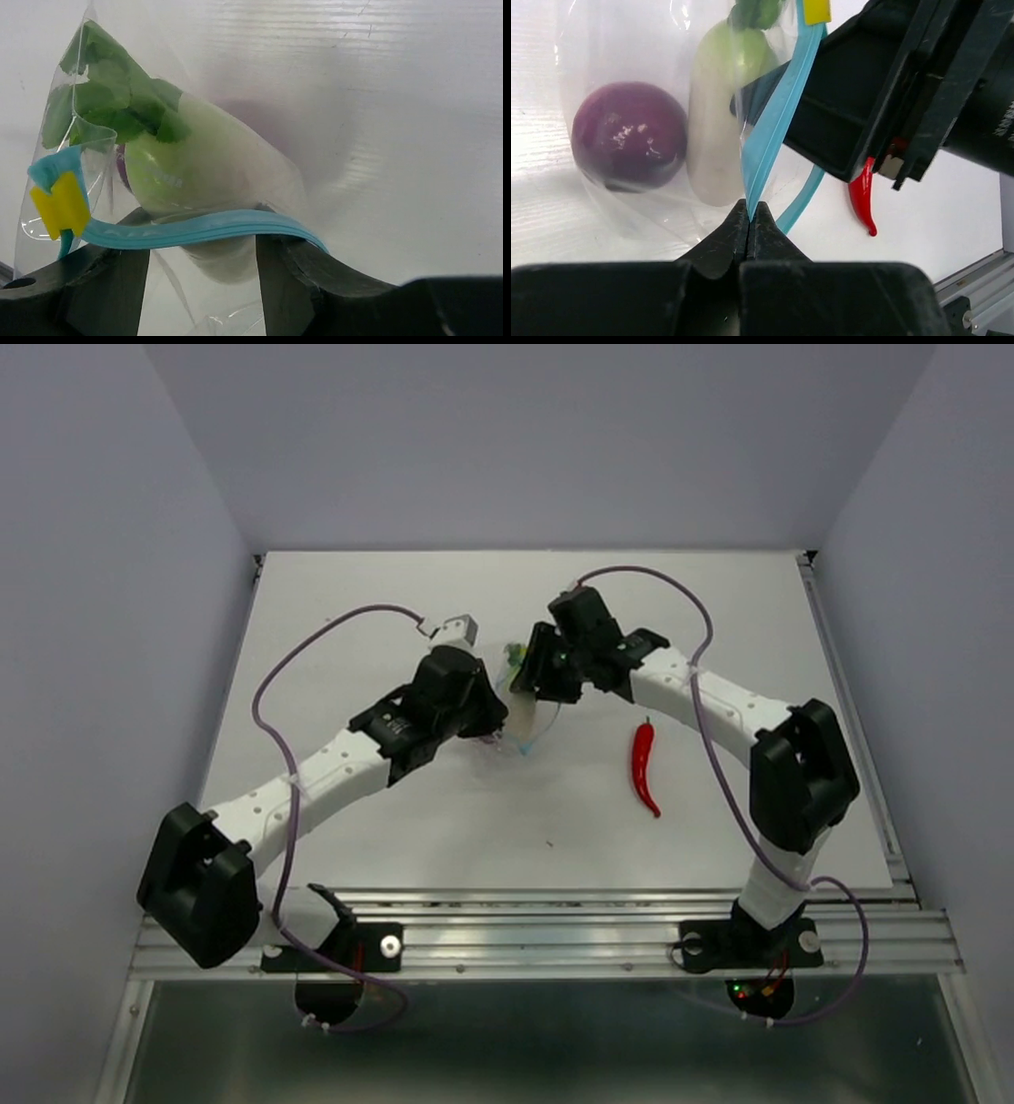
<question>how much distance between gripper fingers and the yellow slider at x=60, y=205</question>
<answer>7.1cm</answer>
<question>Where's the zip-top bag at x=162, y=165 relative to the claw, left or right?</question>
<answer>left</answer>
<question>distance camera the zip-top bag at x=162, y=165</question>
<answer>12.6cm</answer>
